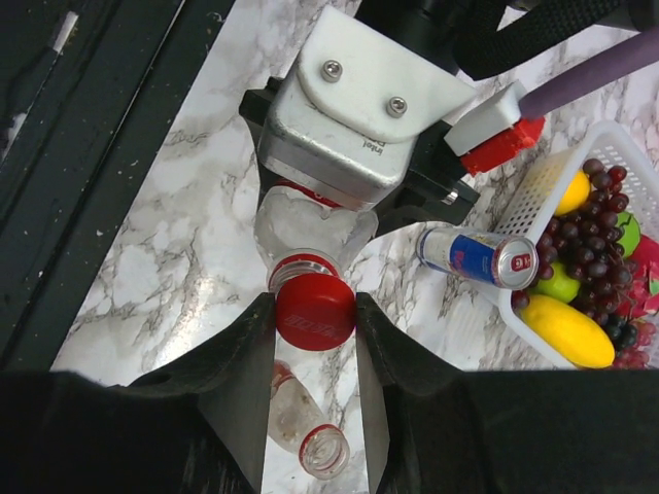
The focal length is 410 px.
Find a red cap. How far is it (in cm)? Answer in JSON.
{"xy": [315, 312], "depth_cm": 14.0}
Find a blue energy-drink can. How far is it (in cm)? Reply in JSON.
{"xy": [478, 256], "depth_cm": 39.4}
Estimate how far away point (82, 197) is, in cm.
35.7
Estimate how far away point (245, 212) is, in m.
0.409
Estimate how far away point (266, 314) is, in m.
0.121
